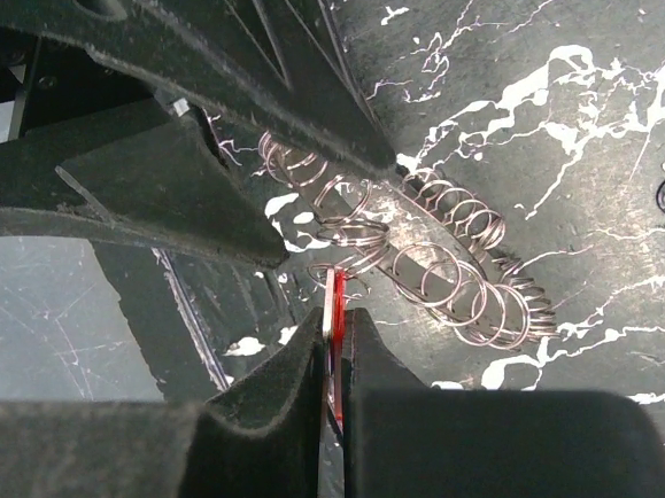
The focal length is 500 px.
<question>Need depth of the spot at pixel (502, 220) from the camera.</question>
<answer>0.272m</answer>
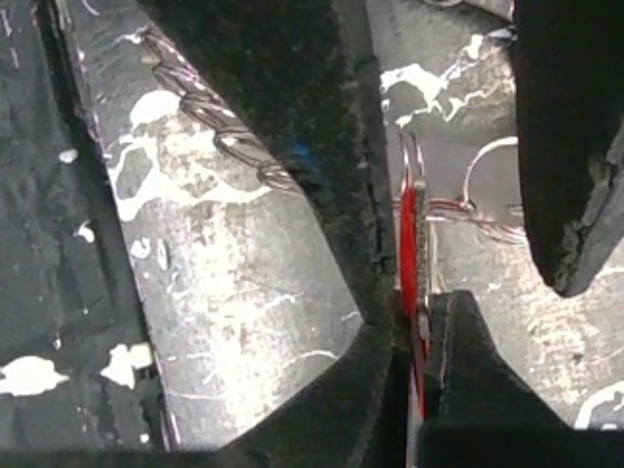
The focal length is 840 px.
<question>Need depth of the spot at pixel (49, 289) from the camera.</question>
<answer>0.298m</answer>
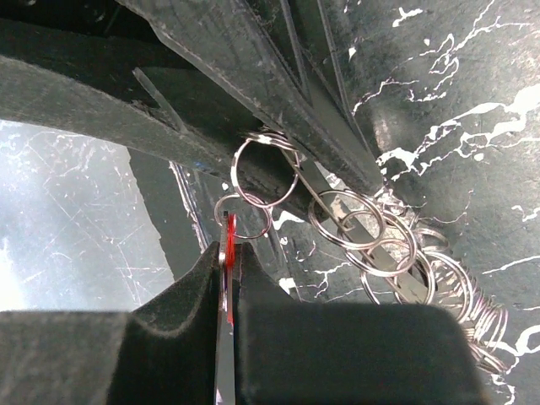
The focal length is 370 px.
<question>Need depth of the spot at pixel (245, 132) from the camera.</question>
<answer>0.112m</answer>
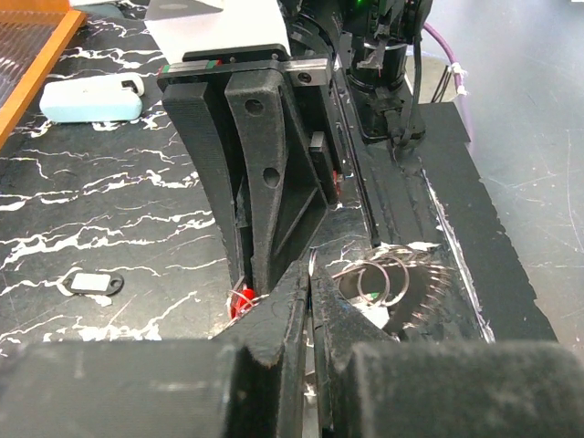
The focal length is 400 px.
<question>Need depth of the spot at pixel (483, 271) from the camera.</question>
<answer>0.333m</answer>
